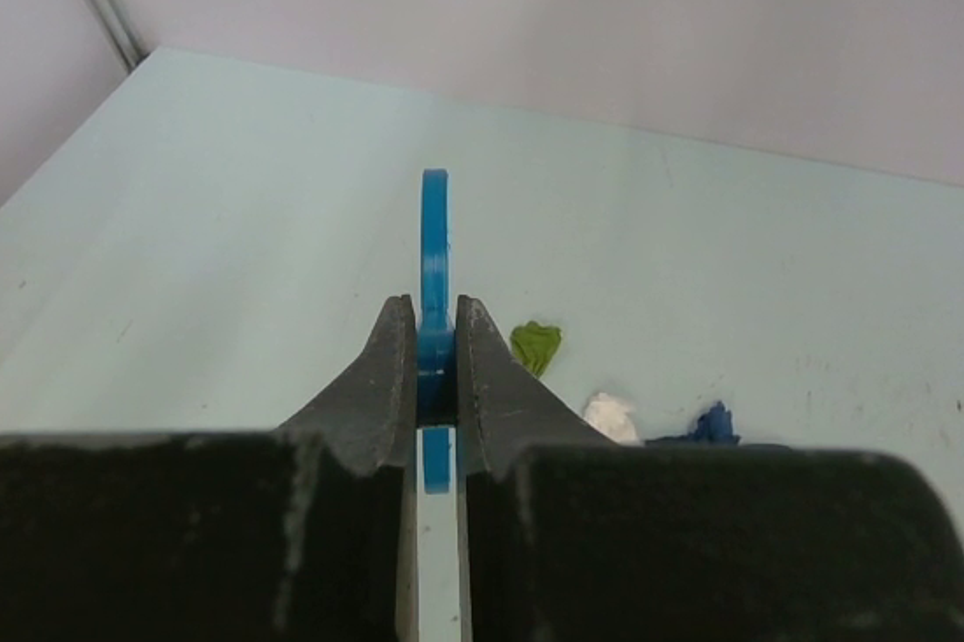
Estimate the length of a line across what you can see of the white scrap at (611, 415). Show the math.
Real size ≈ 4.4 cm
Endpoints: (587, 400), (637, 433)
Apparent size = √((637 − 587)² + (433 − 400)²) = 60 px
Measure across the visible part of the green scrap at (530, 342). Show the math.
Real size ≈ 4.0 cm
Endpoints: (512, 331), (553, 355)
Apparent size = √((553 − 512)² + (355 − 331)²) = 48 px
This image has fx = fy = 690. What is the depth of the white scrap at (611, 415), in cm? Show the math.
Depth = focal length × real size / apparent size = 690 × 4.4 / 60 = 50.6 cm
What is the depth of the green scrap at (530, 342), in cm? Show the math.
Depth = focal length × real size / apparent size = 690 × 4.0 / 48 = 57.5 cm
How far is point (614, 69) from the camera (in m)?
0.68
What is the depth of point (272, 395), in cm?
57.2
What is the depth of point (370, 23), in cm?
75.6
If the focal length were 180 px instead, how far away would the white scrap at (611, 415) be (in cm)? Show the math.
Depth = focal length × real size / apparent size = 180 × 4.4 / 60 = 13.2 cm
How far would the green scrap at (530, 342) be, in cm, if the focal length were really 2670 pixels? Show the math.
Depth = focal length × real size / apparent size = 2670 × 4.0 / 48 = 222.5 cm
